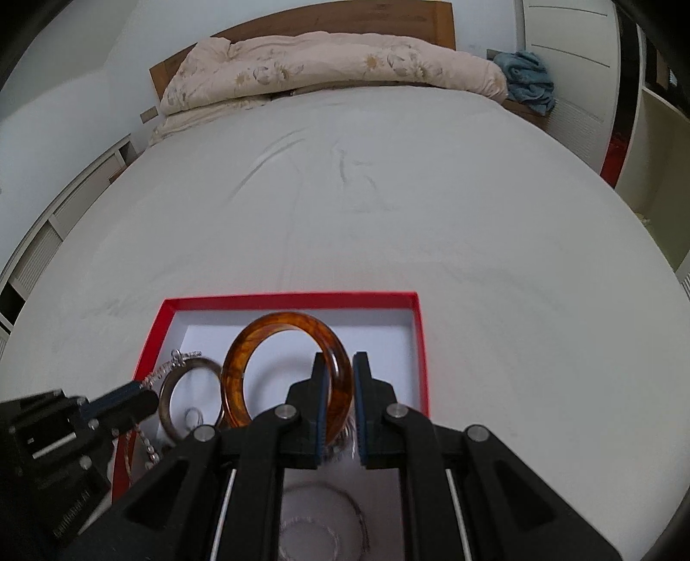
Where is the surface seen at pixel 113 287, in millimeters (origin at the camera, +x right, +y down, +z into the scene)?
(-328, -4, 276)

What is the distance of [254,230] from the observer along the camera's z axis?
28.8 centimetres

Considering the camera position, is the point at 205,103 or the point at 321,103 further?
the point at 205,103

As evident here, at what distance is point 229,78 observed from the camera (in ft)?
2.656

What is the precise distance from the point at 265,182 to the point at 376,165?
16.6 cm

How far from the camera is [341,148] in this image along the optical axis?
1.339ft

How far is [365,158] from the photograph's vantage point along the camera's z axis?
371mm

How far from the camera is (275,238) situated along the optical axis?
0.892ft

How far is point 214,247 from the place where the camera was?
0.281 m

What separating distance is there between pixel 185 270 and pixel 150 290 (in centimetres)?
5.4

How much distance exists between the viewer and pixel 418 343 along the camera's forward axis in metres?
0.146

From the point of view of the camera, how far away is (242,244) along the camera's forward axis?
27.5 cm

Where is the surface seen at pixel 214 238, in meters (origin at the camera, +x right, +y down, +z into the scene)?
(-0.155, -0.064, 0.294)

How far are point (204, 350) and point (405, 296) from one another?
16.1 centimetres

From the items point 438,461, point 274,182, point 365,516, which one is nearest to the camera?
point 438,461

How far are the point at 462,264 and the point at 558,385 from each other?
0.133 m

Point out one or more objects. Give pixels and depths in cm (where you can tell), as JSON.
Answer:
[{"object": "thin silver bracelet", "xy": [335, 537]}, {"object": "red box", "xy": [421, 345], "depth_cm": 13.2}, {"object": "amber bangle", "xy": [235, 375]}, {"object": "dark metal bangle", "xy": [166, 395]}]

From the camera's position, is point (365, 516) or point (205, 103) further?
point (205, 103)
